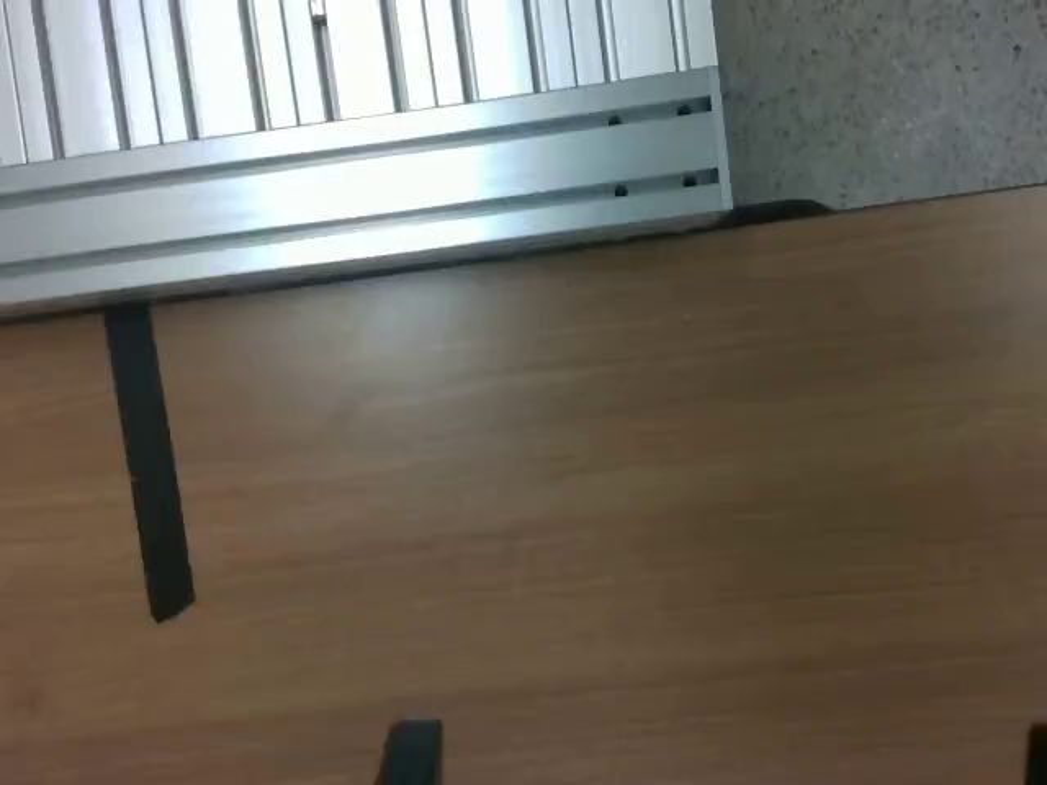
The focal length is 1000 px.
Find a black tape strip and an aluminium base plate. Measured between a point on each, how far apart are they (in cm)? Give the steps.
Black tape strip: at (148, 457), depth ≈ 50.6 cm
Aluminium base plate: at (362, 180), depth ≈ 46.0 cm
Difference across the image ≈ 17.3 cm
Depth difference = 50.6 − 46.0 = 4.6 cm
Straight-line distance = √(difference across the image² + depth difference²) = √(17.3² + 4.6²) = 17.9 cm
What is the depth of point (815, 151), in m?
1.195
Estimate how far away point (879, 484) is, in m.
0.489
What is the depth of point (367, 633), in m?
0.505
